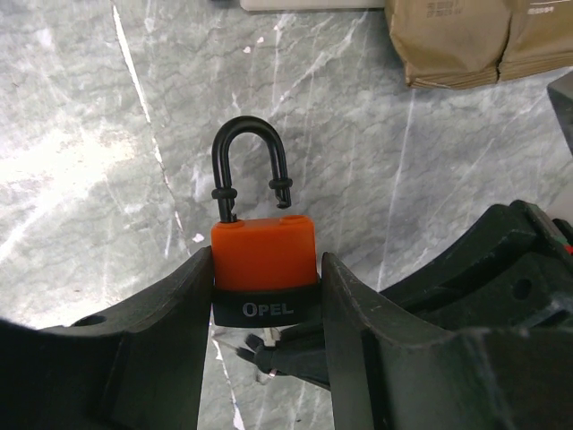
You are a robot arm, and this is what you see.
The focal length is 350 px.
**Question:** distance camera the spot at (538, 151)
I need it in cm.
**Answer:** 30.2

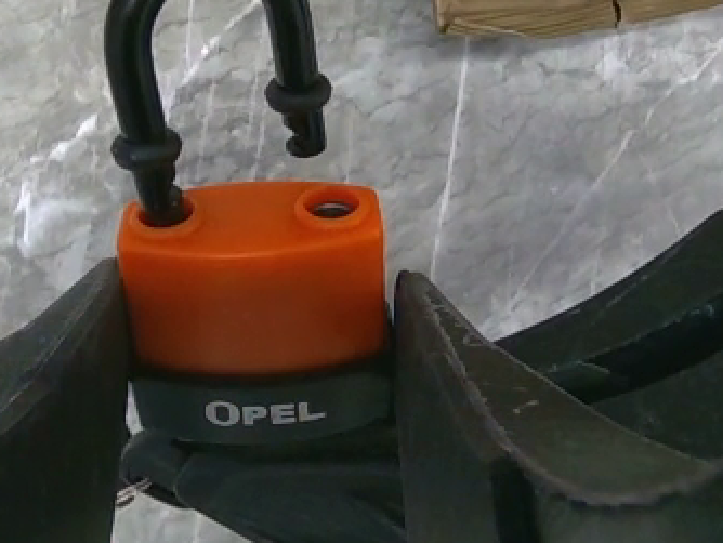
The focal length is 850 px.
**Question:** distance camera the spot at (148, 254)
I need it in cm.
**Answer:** 13.1

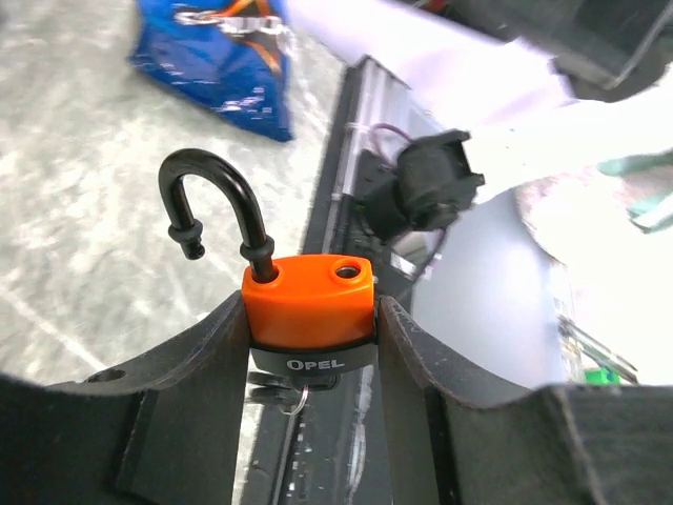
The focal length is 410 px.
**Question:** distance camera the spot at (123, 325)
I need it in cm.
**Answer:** 30.5

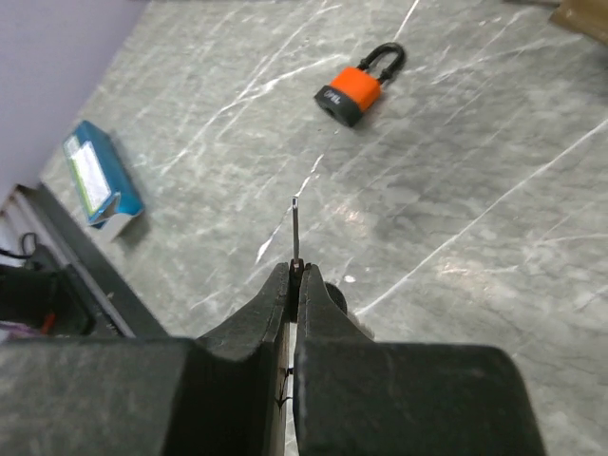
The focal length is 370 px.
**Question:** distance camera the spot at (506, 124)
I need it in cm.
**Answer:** 25.6

